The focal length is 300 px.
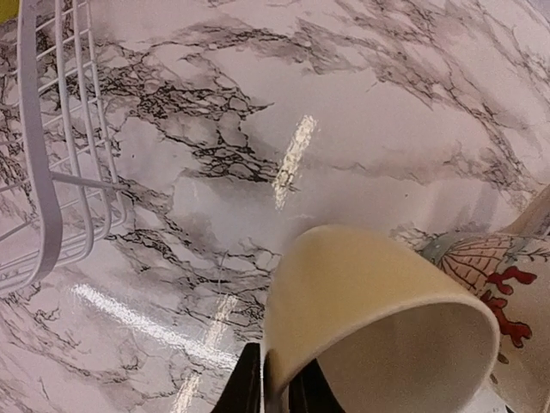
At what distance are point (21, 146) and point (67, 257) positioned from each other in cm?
10.3

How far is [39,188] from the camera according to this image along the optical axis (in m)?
0.07

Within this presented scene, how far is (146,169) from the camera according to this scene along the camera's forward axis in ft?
0.61

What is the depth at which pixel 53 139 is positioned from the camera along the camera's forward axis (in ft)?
0.60

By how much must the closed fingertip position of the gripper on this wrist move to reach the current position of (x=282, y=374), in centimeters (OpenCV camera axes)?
(0.3, -0.7, -2.5)

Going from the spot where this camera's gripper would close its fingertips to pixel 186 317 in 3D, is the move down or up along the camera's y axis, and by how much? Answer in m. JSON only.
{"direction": "down", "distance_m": 0.025}

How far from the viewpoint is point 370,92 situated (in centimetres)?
18.8

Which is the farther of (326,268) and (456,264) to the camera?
(456,264)

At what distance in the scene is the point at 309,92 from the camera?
18.7cm

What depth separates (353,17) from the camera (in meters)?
0.19

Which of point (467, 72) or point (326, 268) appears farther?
point (467, 72)

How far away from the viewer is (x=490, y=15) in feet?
0.62

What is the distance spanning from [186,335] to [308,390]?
148 mm

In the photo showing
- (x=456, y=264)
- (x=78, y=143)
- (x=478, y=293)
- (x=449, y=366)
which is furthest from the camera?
(x=78, y=143)

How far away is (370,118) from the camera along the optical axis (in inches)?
7.41

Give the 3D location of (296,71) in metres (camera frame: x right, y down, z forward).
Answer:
(0.020, -0.089, 0.187)

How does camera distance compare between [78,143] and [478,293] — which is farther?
[78,143]

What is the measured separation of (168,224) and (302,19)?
17.2 cm

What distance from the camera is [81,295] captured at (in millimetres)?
186

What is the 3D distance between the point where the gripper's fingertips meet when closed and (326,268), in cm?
3.6

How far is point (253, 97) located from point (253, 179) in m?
0.05

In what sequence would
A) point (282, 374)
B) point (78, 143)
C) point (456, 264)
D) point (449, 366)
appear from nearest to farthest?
point (282, 374) → point (449, 366) → point (456, 264) → point (78, 143)

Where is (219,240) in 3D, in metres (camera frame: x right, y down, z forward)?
(-0.031, 0.023, 0.188)

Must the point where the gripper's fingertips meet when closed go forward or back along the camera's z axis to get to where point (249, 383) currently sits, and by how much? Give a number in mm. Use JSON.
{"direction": "back", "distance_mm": 26}

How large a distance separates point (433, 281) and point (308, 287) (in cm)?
4.0

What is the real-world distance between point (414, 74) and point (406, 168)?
7.3 cm

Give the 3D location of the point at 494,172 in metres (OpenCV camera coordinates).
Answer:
(0.184, -0.026, 0.191)
